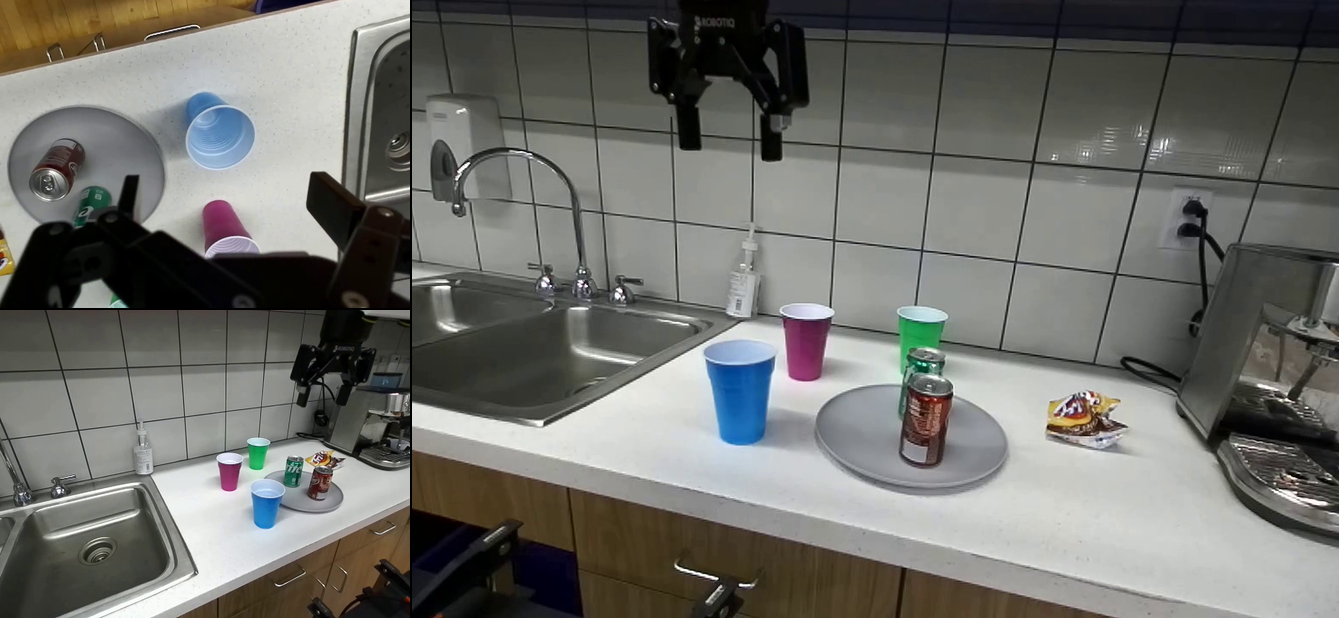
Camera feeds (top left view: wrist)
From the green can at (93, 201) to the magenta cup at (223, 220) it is 8.6 in.
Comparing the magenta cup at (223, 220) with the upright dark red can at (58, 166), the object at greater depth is the magenta cup.
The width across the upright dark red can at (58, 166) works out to 2.1 in.
